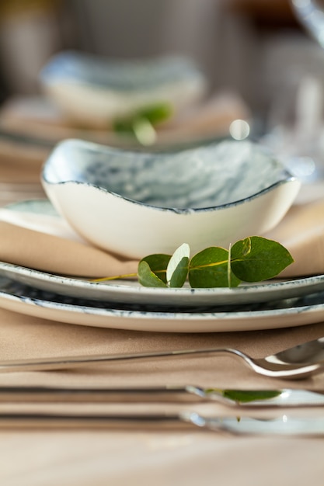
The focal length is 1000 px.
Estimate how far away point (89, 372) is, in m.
0.528
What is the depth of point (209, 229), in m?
0.593
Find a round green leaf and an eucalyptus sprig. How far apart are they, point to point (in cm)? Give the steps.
Round green leaf: at (259, 258), depth ≈ 55.3 cm
Eucalyptus sprig: at (215, 265), depth ≈ 55.2 cm
Gap in the image plane ≈ 2.4 cm
Depth gap = 55.3 - 55.2 = 0.1 cm
Straight-line distance = √(gap in the image plane² + depth gap²) = √(2.4² + 0.1²) = 2.4 cm
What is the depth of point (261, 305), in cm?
56.3
